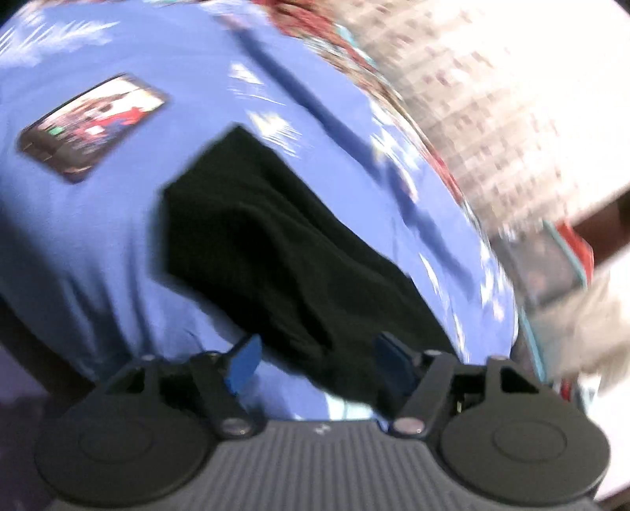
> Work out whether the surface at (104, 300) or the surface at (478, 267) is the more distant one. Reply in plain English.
The surface at (478, 267), by depth.
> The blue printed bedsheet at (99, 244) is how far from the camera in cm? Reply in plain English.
I'd say 13.9cm.
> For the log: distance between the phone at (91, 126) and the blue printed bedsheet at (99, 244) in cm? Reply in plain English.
approx 10.8cm
